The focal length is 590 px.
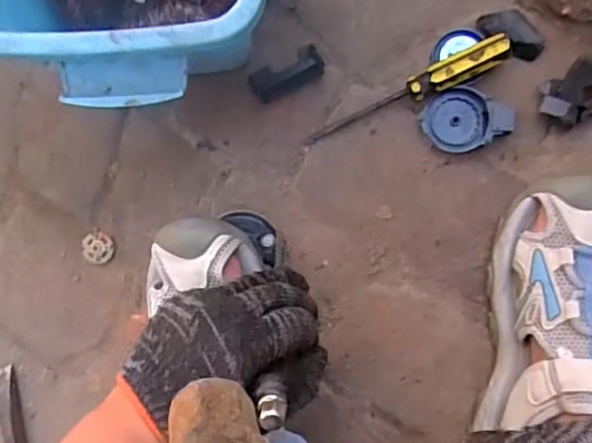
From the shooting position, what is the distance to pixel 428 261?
496 millimetres

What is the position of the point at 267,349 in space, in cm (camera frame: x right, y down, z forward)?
(-1.5, 7.0, 31.9)

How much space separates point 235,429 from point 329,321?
27.8 centimetres

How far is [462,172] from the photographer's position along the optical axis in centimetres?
49.7

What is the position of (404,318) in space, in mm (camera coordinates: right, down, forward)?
(90, 81, 495)

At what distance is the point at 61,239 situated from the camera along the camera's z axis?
19.96 inches

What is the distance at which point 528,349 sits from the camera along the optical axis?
45.0 centimetres

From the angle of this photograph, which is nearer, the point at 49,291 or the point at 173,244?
the point at 173,244

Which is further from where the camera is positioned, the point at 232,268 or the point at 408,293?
the point at 408,293

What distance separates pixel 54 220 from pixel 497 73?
15.70 inches

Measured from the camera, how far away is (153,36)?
1.126 feet

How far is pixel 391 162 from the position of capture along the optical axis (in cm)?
49.7

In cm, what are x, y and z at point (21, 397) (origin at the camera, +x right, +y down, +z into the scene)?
(-24.4, 15.6, 51.0)

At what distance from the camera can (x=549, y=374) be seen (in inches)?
15.93

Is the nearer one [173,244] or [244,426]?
[244,426]

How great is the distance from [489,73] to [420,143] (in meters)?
0.081

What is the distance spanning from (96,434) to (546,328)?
30.7cm

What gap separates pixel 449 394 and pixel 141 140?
0.339m

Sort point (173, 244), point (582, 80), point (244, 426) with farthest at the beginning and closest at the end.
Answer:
point (582, 80), point (173, 244), point (244, 426)

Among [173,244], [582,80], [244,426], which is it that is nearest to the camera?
[244,426]

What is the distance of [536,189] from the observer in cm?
46.1

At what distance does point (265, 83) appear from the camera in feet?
1.615

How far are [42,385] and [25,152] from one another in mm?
208
